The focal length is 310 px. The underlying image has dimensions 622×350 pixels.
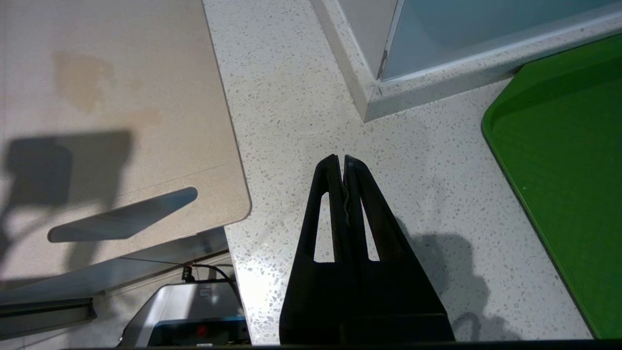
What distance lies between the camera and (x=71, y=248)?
306 mm

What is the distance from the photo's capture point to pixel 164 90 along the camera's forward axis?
37.4 centimetres

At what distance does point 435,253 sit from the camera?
11.78 inches

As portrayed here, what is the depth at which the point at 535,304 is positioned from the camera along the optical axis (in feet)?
0.92

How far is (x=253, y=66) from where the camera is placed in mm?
384

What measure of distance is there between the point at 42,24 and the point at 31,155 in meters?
0.20

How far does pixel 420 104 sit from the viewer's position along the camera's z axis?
355mm

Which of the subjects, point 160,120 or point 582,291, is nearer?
point 582,291

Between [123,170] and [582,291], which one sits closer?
[582,291]

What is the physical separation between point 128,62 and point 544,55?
49.2 cm

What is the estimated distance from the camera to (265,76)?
378mm

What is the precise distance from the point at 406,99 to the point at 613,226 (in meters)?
0.23

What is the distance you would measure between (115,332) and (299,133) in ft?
3.54

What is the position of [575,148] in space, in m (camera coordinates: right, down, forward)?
(0.281, -0.028, 0.327)

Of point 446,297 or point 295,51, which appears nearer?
point 446,297

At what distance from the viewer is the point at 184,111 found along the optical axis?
361 millimetres

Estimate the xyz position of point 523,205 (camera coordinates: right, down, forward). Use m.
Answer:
(0.215, 0.031, 0.313)

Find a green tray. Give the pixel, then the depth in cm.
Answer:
(563, 160), 32.3 cm
